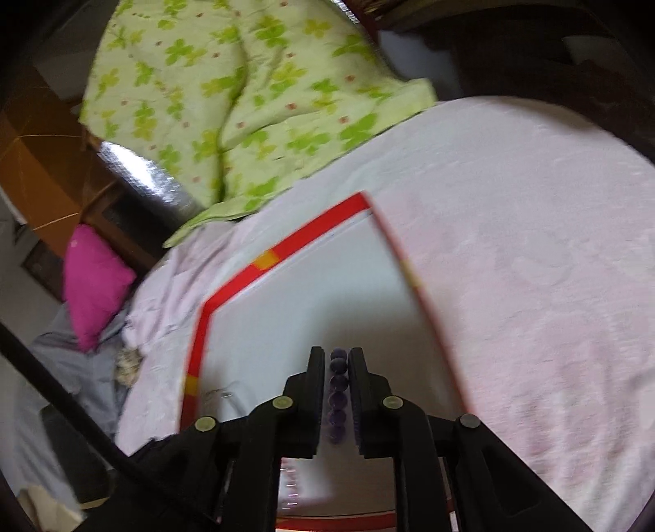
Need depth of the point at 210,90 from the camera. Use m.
About 0.470 m
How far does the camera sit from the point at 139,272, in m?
About 0.700 m
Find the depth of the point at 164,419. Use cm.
About 28.4 cm
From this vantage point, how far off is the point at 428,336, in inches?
About 5.9 in
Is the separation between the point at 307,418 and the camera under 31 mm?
Nope
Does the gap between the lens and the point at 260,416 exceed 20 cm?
Nope
